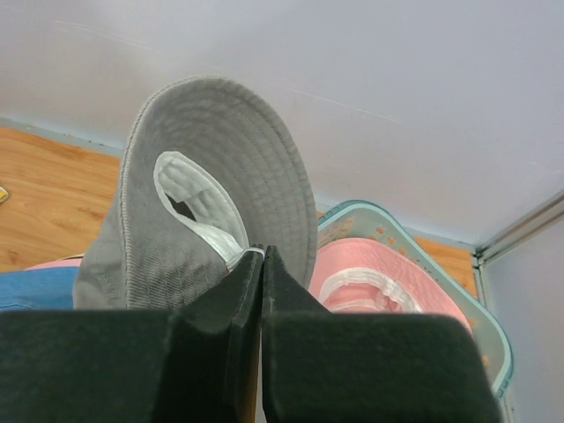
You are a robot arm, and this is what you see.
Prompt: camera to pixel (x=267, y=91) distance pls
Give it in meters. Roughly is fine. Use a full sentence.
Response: Measured from the camera, pixel (x=267, y=91) is 0.54 m away.

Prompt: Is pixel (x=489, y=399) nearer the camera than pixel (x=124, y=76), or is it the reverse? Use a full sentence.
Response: Out of pixel (x=489, y=399) and pixel (x=124, y=76), closest to the camera is pixel (x=489, y=399).

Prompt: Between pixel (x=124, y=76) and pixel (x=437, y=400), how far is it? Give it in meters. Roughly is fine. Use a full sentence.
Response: From pixel (x=437, y=400) to pixel (x=124, y=76) it is 0.64 m.

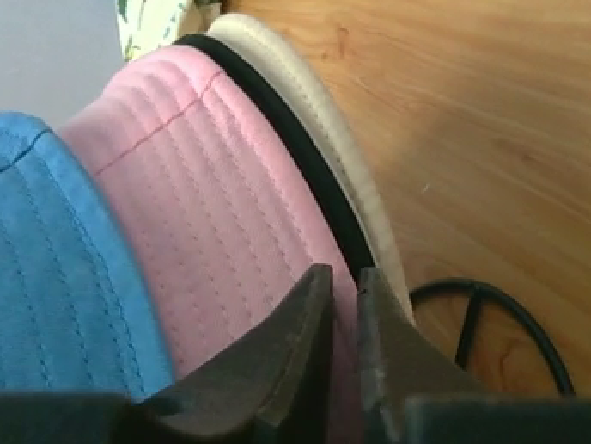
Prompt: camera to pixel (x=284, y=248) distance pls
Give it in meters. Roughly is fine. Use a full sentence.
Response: Measured from the camera, pixel (x=284, y=248) is 0.15 m away.

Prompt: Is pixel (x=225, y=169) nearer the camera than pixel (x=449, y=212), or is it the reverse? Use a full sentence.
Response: Out of pixel (x=225, y=169) and pixel (x=449, y=212), closest to the camera is pixel (x=225, y=169).

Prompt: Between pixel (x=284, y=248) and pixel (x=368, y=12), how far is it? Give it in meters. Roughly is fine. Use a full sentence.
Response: From pixel (x=368, y=12) to pixel (x=284, y=248) it is 0.28 m.

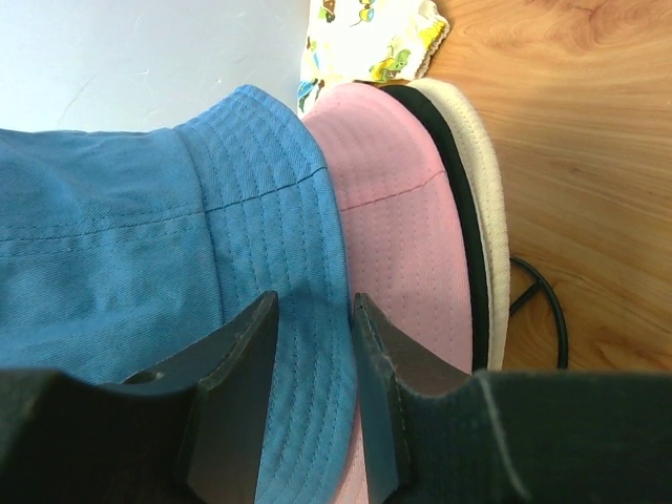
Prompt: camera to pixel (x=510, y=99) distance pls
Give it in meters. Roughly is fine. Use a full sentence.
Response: Measured from the camera, pixel (x=510, y=99) is 0.34 m away.

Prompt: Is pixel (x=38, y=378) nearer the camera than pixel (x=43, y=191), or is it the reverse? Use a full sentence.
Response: Out of pixel (x=38, y=378) and pixel (x=43, y=191), closest to the camera is pixel (x=38, y=378).

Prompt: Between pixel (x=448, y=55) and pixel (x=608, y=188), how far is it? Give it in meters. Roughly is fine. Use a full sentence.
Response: From pixel (x=608, y=188) to pixel (x=448, y=55) it is 0.28 m.

